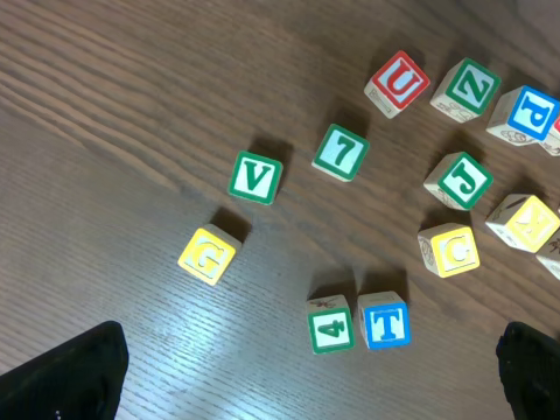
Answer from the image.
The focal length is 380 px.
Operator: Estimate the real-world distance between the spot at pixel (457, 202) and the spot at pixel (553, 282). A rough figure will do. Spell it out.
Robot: Twelve centimetres
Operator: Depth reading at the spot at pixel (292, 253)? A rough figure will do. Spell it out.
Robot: Twenty-nine centimetres
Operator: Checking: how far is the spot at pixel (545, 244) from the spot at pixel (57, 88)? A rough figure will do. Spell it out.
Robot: Thirty-nine centimetres
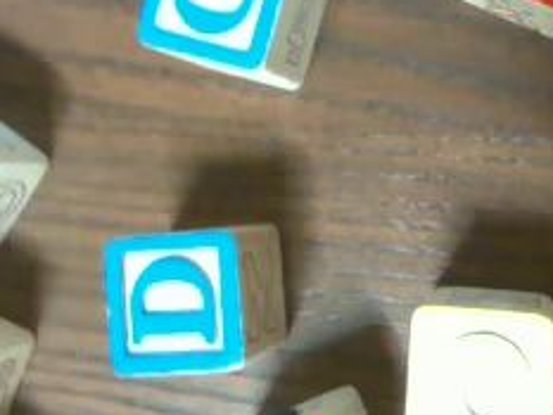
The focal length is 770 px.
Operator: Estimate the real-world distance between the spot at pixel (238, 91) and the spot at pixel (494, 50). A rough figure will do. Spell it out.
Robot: Seven centimetres
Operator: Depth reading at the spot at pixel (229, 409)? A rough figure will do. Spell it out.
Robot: Twenty-one centimetres
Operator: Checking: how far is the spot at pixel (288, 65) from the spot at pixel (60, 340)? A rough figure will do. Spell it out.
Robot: Ten centimetres
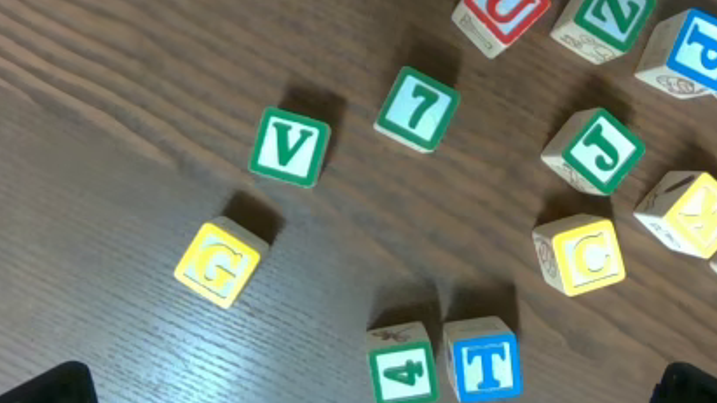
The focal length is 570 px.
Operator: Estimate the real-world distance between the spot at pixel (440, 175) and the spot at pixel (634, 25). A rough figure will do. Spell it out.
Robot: Eleven centimetres
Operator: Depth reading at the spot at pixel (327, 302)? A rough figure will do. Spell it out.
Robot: Twenty-nine centimetres
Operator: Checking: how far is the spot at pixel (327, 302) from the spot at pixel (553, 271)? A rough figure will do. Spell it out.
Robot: Eleven centimetres
